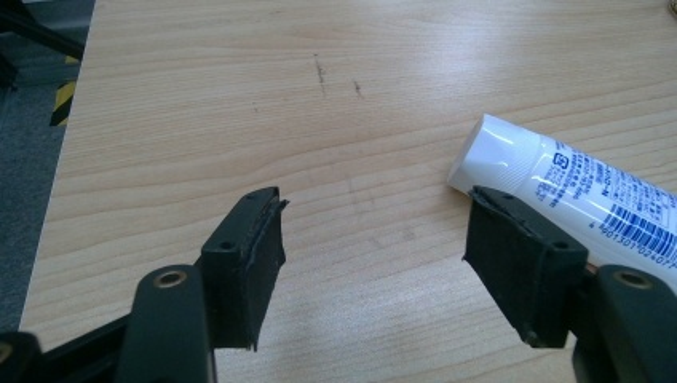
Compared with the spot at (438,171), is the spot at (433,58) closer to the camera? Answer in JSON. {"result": false}
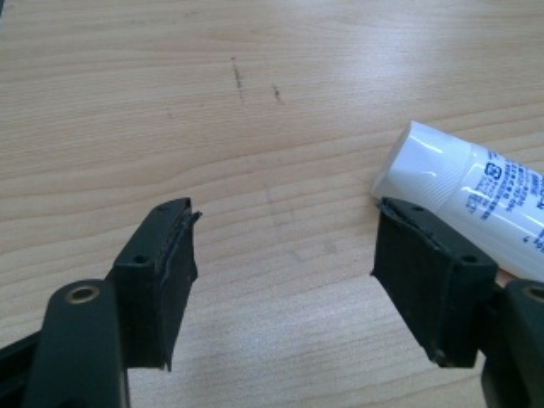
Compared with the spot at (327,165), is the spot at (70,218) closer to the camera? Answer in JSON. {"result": true}
